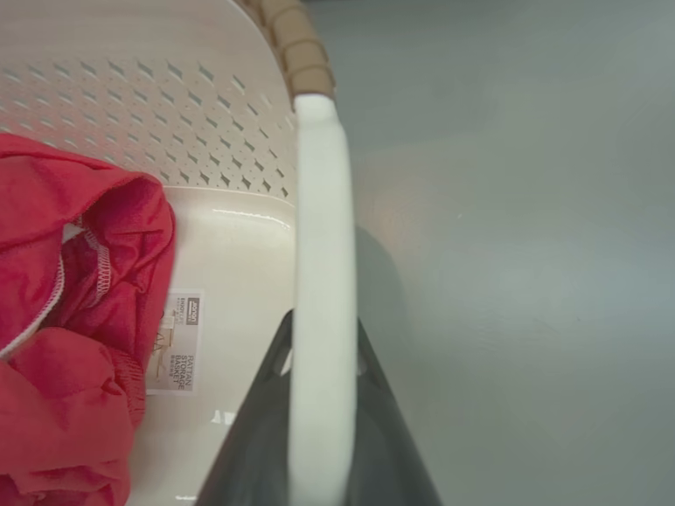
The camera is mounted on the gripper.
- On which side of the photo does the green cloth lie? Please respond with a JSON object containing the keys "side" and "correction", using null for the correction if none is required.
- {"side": "left", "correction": "The cloth is red, not green."}
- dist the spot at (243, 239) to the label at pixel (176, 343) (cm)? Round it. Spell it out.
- six centimetres
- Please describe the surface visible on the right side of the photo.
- It is a plain, smooth grey surface.
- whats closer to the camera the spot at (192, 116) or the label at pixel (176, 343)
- the spot at (192, 116)
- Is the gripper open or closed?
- Closed or nearly closed
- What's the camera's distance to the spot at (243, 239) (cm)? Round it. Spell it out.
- twenty-two centimetres
